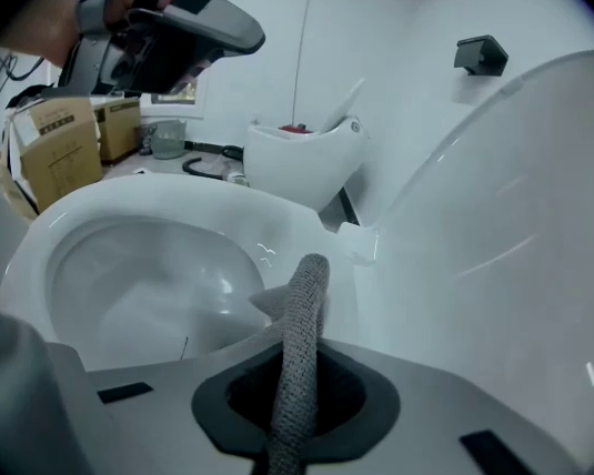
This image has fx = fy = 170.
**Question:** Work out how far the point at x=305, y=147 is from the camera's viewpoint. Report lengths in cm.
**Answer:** The depth is 78.4 centimetres.

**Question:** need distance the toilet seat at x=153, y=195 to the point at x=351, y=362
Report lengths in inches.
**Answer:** That's roughly 11.9 inches.

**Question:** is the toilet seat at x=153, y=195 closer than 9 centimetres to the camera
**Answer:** no

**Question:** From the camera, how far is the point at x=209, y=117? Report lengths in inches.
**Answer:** It's 55.0 inches away.

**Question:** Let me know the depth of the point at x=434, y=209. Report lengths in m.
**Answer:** Close to 0.160 metres.

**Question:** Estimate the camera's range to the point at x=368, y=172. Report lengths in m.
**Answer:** 1.132 metres from the camera.

